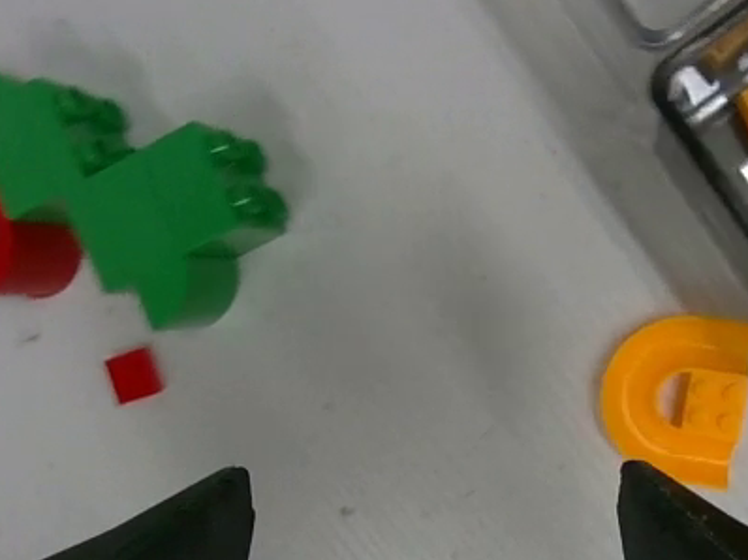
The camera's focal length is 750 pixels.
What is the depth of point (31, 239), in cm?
22.5
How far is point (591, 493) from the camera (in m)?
0.23
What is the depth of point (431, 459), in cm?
23.4
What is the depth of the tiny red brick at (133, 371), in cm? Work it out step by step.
Physical span ≈ 1.6 cm
Edges: (127, 352), (141, 396)
Span in the image = √((141 - 127)² + (396 - 352)²) = 46 px
Depth = focal length × physical span / span in the image = 750 × 1.6 / 46 = 26.1 cm
